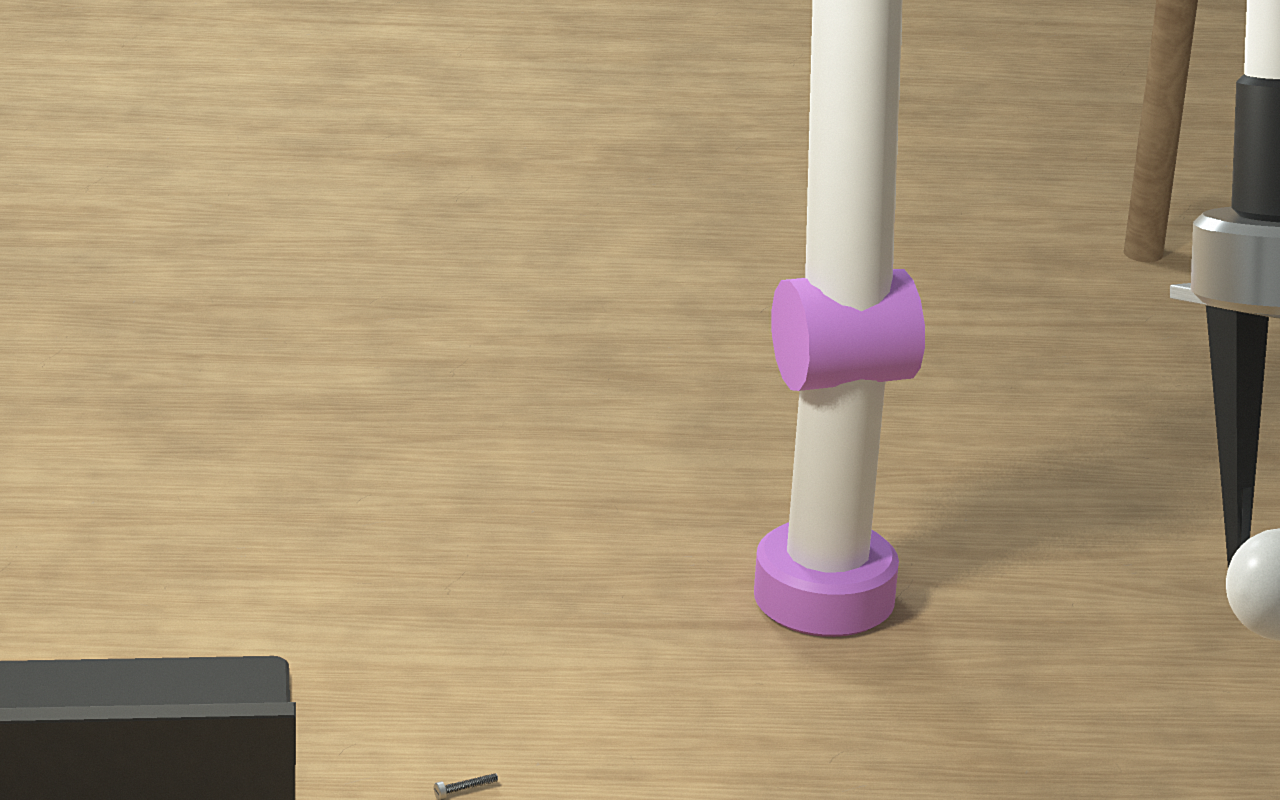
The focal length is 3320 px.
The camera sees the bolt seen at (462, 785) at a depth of 1.75 m.
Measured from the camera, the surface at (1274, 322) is 2.27 m away.
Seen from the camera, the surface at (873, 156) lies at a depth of 1.79 m.
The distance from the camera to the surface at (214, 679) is 1.81 m.
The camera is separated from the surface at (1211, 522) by 2.03 m.
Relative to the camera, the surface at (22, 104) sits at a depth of 2.49 m.
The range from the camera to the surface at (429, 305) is 2.24 m.
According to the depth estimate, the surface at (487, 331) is 2.21 m from the camera.
